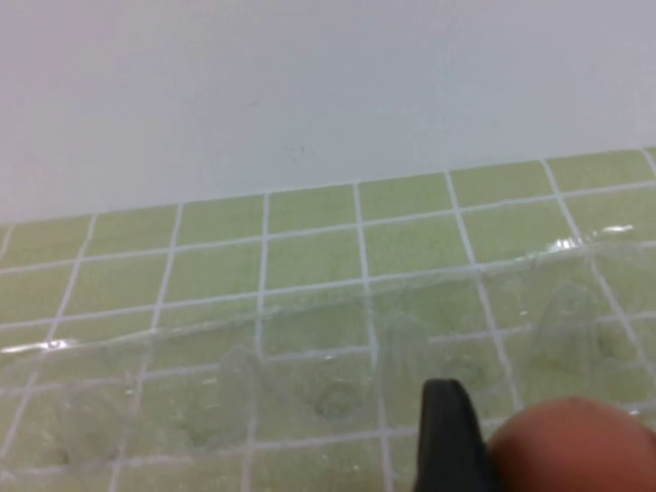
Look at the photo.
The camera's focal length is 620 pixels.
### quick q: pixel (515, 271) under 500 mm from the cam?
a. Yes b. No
a

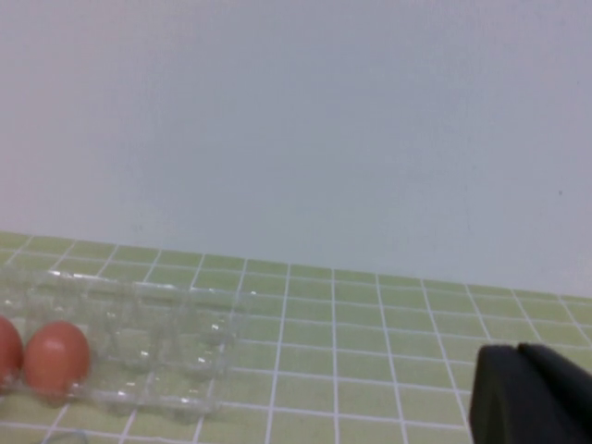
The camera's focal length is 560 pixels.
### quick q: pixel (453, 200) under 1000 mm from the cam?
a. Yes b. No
a

